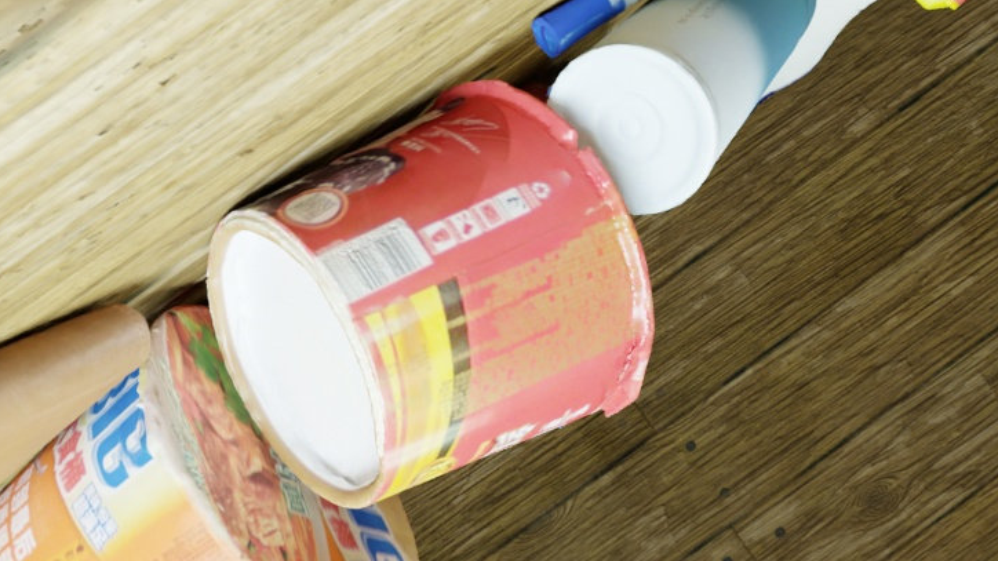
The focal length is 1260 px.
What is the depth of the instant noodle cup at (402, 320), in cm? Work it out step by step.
Edge pixels: (227, 365), (630, 216)
Physical size ≈ 15.4 cm
Apparent size = √((630 - 227)² + (365 - 216)²) = 430 px
Depth = focal length · physical size / apparent size = 1260 · 15.4 / 430 = 45.1 cm
